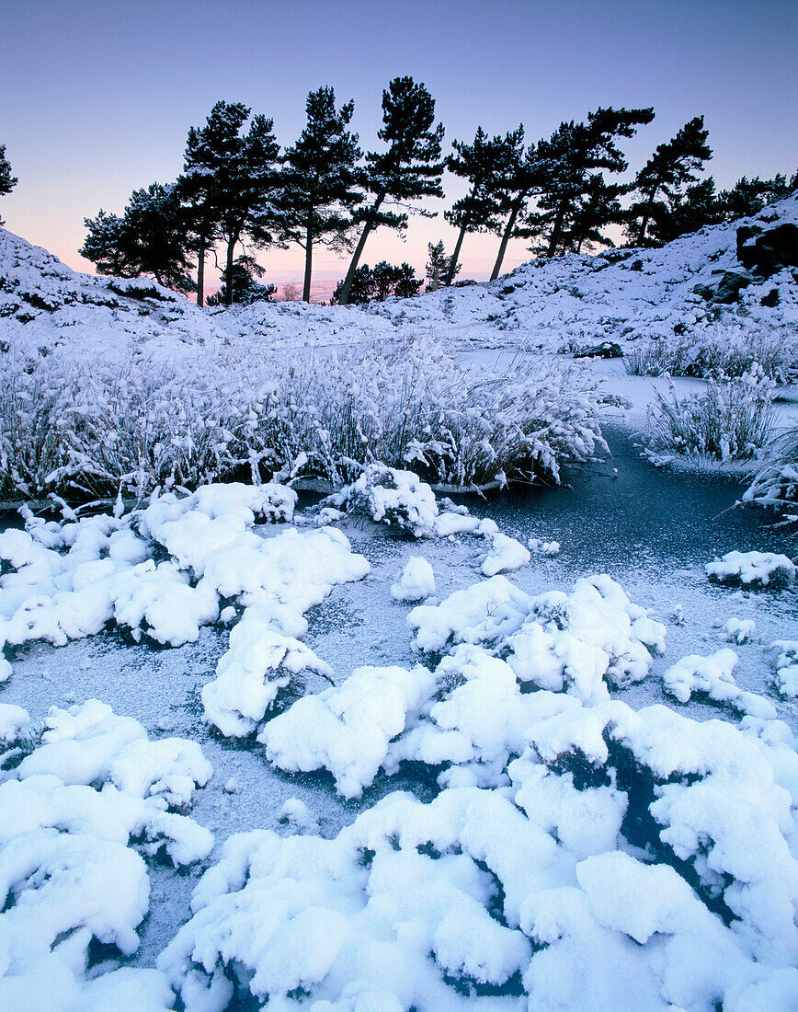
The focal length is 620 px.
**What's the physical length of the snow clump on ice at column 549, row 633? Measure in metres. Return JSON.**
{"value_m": 0.79}

